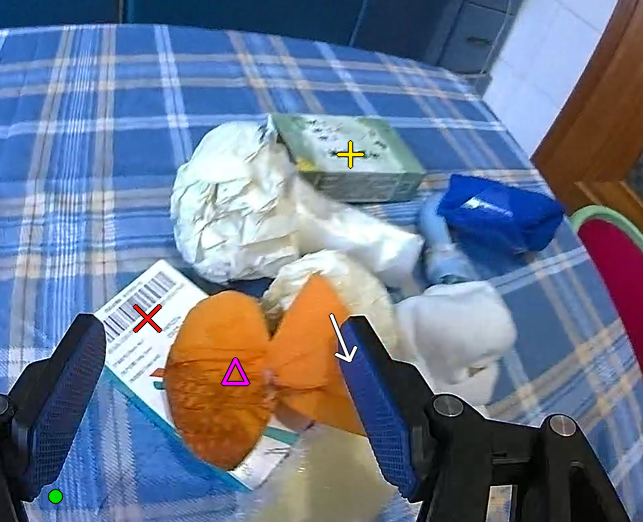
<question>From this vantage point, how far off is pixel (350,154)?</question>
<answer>22.7 cm</answer>
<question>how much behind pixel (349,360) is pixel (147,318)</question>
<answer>3.5 cm</answer>
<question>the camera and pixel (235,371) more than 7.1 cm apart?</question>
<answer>yes</answer>
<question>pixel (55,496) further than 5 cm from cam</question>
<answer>yes</answer>
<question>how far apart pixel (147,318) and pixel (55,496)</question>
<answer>8.0 cm</answer>
